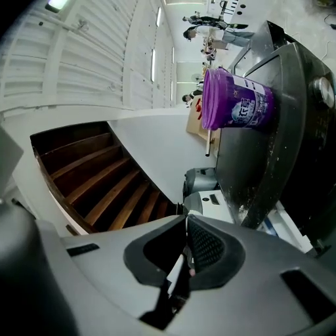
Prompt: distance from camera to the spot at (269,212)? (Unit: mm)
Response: 150

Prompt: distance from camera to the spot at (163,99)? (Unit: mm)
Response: 4007

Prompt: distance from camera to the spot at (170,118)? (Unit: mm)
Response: 1477

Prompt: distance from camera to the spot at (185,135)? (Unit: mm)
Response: 1519

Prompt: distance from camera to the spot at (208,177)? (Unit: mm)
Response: 1184

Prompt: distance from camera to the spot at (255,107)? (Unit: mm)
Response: 145

